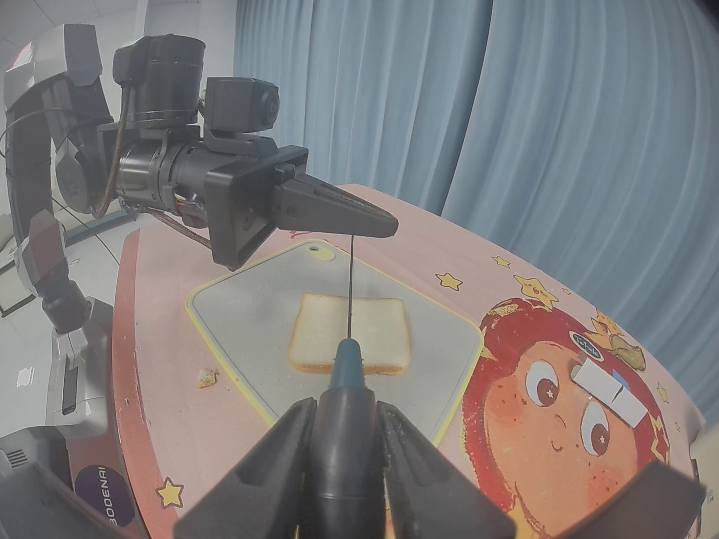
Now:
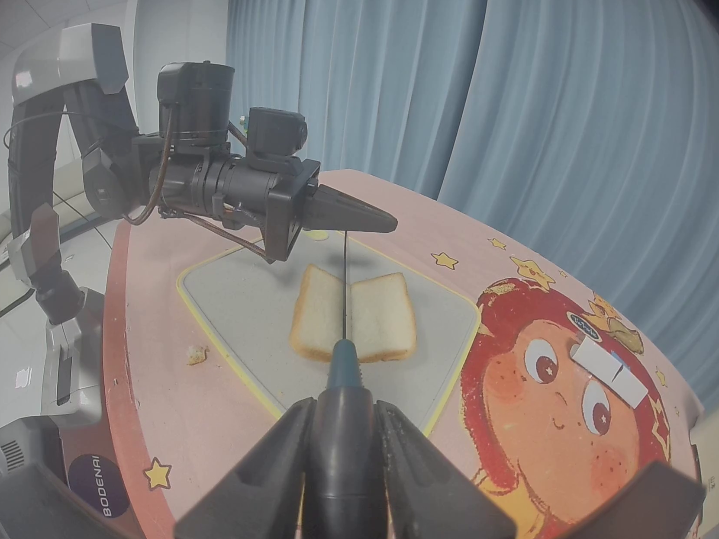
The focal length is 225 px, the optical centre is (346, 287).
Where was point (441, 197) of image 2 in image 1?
[445, 213]
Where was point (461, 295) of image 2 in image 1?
[464, 318]
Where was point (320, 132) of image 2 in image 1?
[326, 145]
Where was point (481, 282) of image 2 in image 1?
[485, 304]
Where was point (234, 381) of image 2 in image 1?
[244, 405]
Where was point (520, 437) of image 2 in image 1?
[518, 459]
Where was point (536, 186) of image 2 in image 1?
[540, 199]
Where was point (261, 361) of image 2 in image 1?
[269, 386]
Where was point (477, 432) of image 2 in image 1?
[476, 455]
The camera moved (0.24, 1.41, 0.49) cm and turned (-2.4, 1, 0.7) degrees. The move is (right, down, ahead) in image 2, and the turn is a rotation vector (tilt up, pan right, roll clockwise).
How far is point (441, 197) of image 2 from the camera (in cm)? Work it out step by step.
Same point in image 1: (445, 213)
Lens distortion: too large to triangulate
Depth by eye ≈ 86.6 cm
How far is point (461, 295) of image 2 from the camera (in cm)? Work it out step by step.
Same point in image 1: (464, 318)
Lens distortion: too large to triangulate
Depth by eye ≈ 22.4 cm
